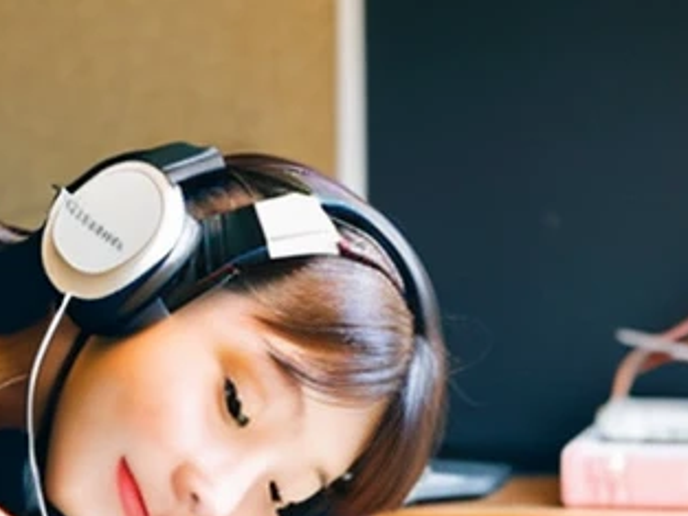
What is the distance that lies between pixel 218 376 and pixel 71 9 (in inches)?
48.4

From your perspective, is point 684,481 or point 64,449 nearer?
point 64,449

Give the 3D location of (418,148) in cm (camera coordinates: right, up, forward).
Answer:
(10, 14, 216)

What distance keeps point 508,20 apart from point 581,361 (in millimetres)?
452

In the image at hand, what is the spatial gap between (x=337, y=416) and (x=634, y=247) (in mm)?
1030

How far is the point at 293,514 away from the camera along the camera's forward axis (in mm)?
1303

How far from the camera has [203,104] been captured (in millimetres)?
2173

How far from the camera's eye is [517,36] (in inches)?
83.7

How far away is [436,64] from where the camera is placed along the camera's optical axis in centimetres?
215

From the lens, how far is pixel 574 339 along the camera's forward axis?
210cm

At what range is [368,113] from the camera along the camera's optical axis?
7.14 ft

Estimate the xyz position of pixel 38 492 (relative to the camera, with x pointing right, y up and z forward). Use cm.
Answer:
(-22, -17, 114)

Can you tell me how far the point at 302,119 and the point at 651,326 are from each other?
0.52 m

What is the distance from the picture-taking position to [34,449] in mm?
1148

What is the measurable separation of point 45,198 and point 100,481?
3.84 ft

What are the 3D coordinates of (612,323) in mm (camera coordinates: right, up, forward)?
(343, -85, 2086)

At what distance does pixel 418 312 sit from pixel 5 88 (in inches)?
46.8

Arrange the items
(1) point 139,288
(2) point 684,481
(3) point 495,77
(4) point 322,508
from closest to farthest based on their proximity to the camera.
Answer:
(1) point 139,288 < (4) point 322,508 < (2) point 684,481 < (3) point 495,77

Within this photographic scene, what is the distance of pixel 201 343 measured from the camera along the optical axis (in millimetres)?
1106

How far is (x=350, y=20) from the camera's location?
84.3 inches

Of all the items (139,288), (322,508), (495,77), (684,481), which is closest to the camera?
(139,288)

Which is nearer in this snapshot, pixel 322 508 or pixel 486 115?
pixel 322 508
